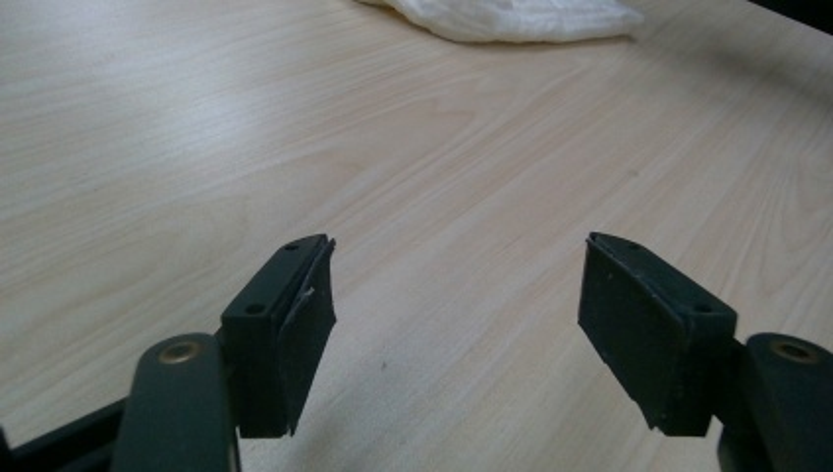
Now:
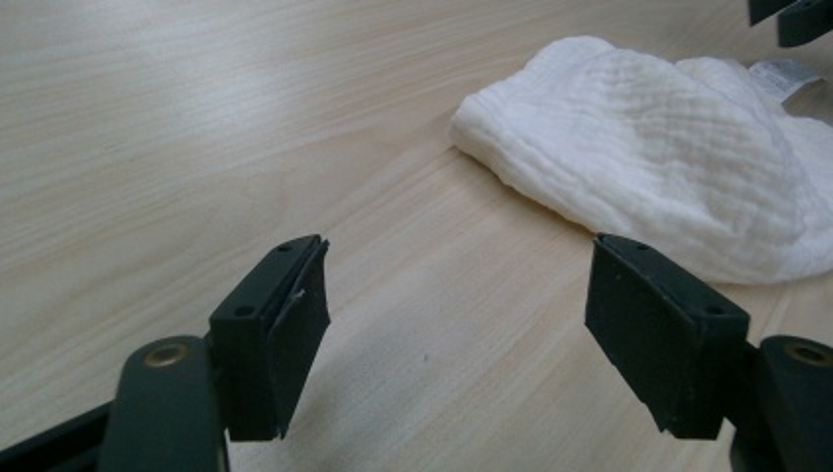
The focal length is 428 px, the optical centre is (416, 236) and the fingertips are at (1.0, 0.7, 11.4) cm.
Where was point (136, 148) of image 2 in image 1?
[99, 178]
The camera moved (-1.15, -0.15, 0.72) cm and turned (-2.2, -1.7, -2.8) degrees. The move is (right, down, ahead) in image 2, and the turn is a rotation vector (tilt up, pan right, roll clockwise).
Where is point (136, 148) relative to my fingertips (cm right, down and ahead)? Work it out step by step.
Same point in image 1: (99, 178)
Lens distortion: small, but there's too little parallax to triangulate reliably
Depth ≈ 17.1 cm
Right of the camera = (x - centre x) * depth / focal length = (136 - 416) * 17.1 / 428 = -11.2 cm
Down from the camera = (y - centre y) * depth / focal length = (148 - 236) * 17.1 / 428 = -3.5 cm
Offset = (right, down, depth) - fingertips = (-11.2, -3.5, 17.1) - (1.0, 0.7, 11.4) = (-12.2, -4.2, 5.7) cm
Between the fingers? no
